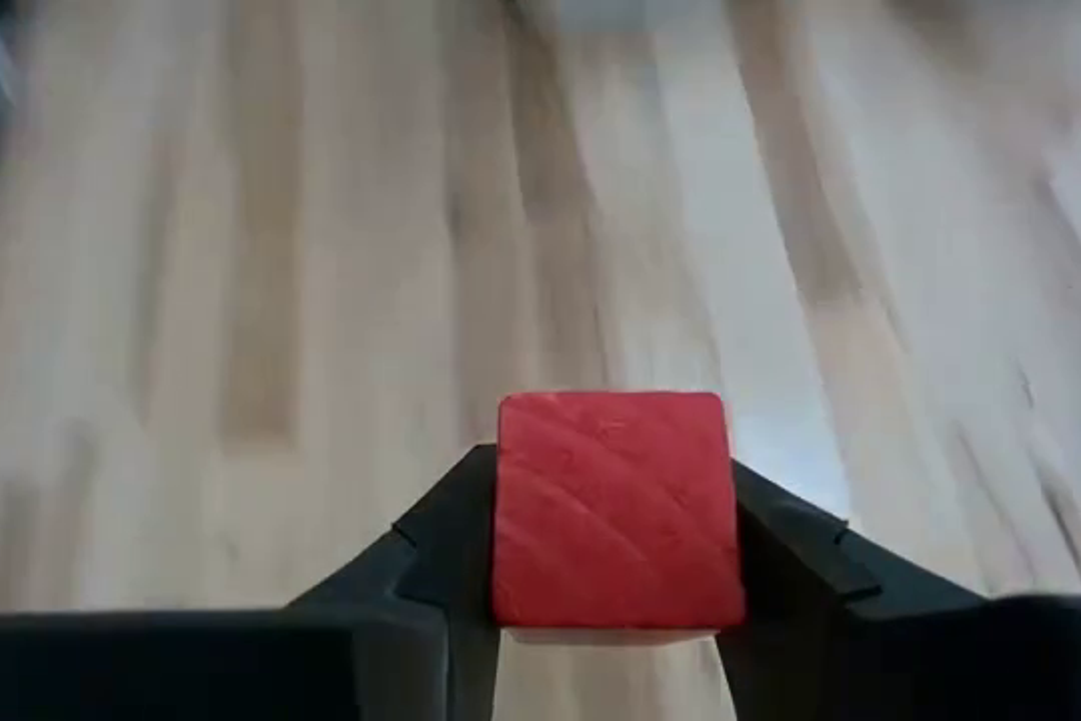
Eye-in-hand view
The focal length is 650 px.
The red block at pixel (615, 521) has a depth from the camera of 8.1 centimetres.
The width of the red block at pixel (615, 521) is 3.0 centimetres.
